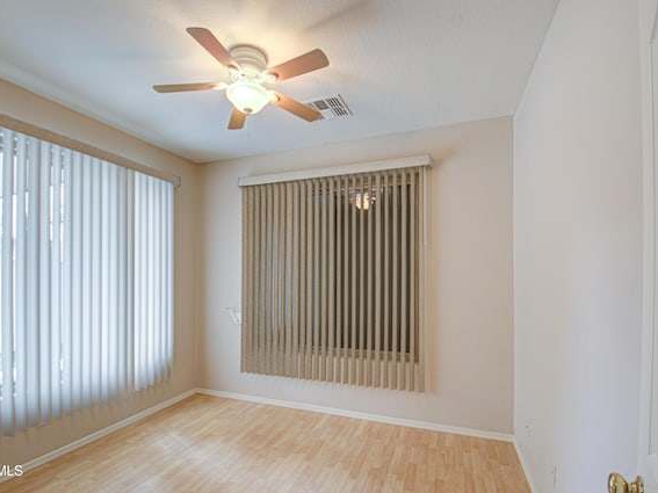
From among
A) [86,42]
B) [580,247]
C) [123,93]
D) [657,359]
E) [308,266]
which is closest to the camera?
[657,359]

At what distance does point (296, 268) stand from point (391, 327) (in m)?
1.10

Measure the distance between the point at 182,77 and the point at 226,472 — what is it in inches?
107

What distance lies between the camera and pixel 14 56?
1890mm

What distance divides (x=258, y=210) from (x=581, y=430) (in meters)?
3.08

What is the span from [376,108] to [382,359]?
220 centimetres

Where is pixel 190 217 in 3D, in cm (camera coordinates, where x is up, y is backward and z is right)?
(34, -384, -164)

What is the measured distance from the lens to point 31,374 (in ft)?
7.31

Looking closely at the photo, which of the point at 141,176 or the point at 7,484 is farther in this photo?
the point at 141,176

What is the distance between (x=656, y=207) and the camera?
2.24 feet

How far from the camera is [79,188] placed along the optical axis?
8.41 ft

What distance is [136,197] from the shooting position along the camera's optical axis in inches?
123

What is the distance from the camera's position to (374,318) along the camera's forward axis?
10.4 ft

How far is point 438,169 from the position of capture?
3.06m

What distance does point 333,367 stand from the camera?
325 centimetres

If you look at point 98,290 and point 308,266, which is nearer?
point 98,290

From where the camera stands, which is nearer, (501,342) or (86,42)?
(86,42)

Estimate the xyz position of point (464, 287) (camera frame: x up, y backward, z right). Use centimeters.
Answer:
(-35, -295, 117)

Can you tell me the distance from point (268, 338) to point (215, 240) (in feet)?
4.30

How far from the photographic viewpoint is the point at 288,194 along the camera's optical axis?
137 inches

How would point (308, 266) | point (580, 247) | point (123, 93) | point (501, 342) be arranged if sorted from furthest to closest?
point (308, 266) → point (501, 342) → point (123, 93) → point (580, 247)

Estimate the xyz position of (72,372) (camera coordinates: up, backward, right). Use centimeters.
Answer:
(-99, -249, -201)

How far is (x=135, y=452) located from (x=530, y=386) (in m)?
2.90
